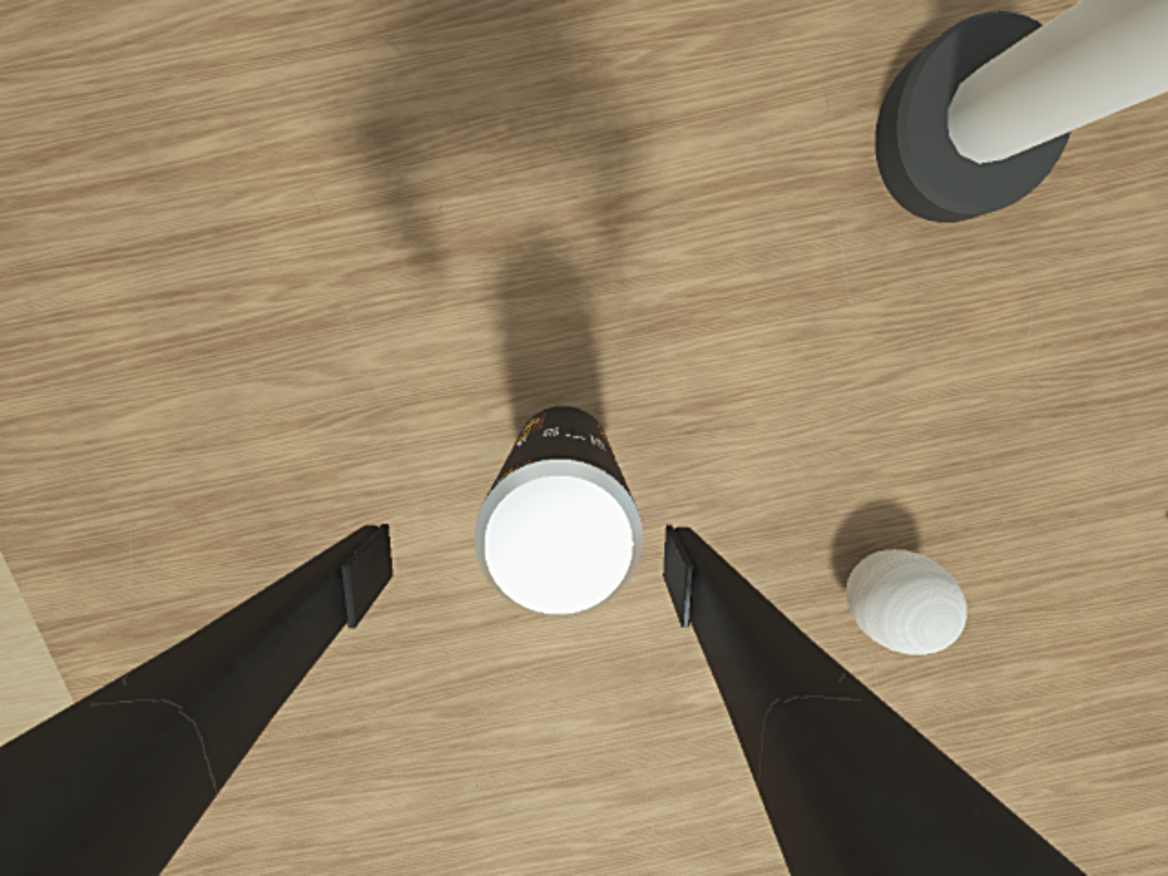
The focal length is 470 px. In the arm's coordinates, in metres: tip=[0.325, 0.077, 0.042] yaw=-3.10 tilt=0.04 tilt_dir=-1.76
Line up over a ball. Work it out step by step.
Ball: at (906, 603)
Spot straight below the gripper: (530, 544)
Error right in the picture: about 0.190 m
Error up in the picture: about -0.070 m
Picture right, in the arm's axes = (cos(yaw), sin(yaw)) = (cos(-3.10), sin(-3.10)) = (-0.999, -0.042)
Picture up, in the arm's axes = (-sin(yaw), cos(yaw)) = (0.042, -0.999)
Move = error right * picture right + error up * picture up = 0.190 * (-0.999, -0.042) + (-0.070) * (0.042, -0.999) = (-0.193, 0.062) m
Target = tip + move = (0.325, 0.077) + (-0.193, 0.062) = (0.132, 0.139) m
Distance to move = sqrt((-0.193)^2 + 0.062^2) = 0.203 m
Lined up already (within 0.02 m)? 0.203 >= 0.02, so no
